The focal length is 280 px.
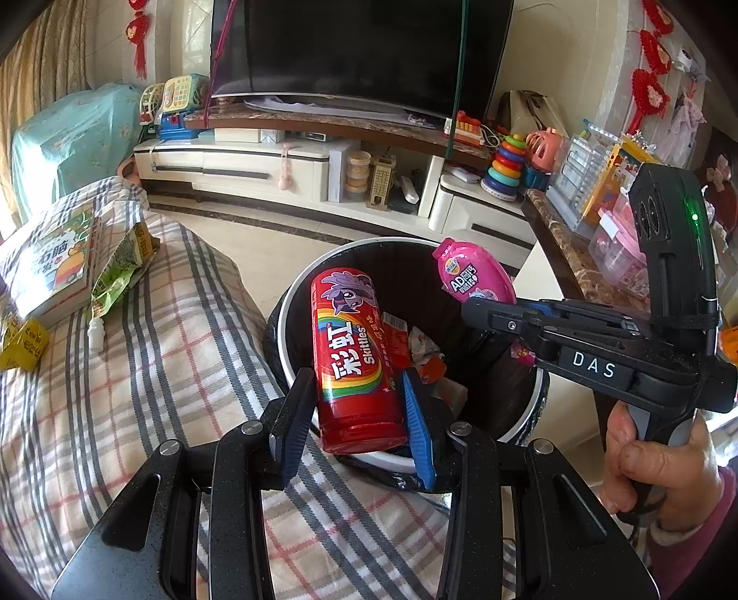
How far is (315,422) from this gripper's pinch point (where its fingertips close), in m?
0.04

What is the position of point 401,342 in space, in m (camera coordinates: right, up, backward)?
(0.050, -0.042, -0.300)

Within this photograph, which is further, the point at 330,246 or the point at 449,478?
the point at 330,246

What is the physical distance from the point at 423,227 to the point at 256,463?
41.79 inches

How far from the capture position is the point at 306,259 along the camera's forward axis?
1.02m

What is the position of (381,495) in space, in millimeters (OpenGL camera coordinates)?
(15, -111, -137)

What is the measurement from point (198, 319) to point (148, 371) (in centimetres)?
5.9

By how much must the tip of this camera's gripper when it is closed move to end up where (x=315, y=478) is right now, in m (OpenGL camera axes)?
(-0.022, -0.063, -0.007)

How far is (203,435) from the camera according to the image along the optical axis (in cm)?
15.1

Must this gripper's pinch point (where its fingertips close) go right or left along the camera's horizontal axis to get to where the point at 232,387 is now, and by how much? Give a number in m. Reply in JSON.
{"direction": "left", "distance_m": 0.080}

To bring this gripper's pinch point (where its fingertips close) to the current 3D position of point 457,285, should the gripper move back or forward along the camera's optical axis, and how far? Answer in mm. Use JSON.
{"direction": "forward", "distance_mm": 42}

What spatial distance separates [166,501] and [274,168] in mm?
1152

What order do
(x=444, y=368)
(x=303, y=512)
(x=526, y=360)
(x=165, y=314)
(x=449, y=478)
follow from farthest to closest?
(x=444, y=368) → (x=165, y=314) → (x=526, y=360) → (x=303, y=512) → (x=449, y=478)

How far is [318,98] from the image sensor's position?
3.125 feet

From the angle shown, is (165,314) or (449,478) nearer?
(449,478)

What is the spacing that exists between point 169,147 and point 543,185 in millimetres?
1604

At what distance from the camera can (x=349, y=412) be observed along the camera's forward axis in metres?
0.10

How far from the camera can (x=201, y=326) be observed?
0.639 ft

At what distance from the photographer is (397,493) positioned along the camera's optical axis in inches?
5.55

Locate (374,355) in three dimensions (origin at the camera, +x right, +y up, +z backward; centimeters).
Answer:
(0.8, -2.1, -11.4)

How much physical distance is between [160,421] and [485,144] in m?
1.12

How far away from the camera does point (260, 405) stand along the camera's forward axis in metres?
0.16

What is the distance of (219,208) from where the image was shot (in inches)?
46.74

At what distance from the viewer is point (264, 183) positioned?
1.06 m

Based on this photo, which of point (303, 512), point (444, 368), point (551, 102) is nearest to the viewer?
point (303, 512)

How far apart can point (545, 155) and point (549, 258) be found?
0.50 metres

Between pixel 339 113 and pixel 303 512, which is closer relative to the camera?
pixel 303 512
